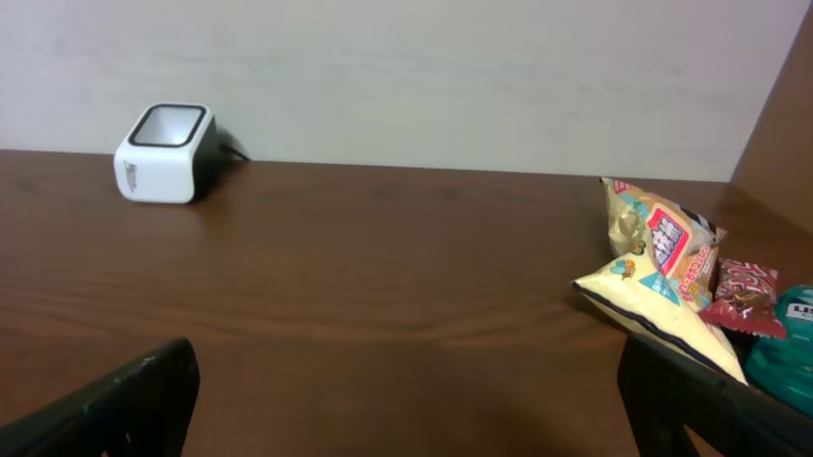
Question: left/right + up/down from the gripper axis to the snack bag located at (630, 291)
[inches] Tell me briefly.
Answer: Shift 6.8 in to the right and 4.1 in down.

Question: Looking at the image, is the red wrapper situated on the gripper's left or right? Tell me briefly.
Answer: Right for the red wrapper.

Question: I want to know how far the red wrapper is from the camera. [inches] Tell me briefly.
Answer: I'd estimate 12.6 in.

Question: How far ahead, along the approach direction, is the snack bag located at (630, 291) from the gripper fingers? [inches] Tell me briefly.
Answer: I'd say 7.7 in.

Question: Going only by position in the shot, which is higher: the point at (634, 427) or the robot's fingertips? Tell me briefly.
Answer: The robot's fingertips are higher in the shot.

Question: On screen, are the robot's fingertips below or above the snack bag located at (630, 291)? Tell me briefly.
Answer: The robot's fingertips appear below the snack bag located at (630, 291) in the picture.

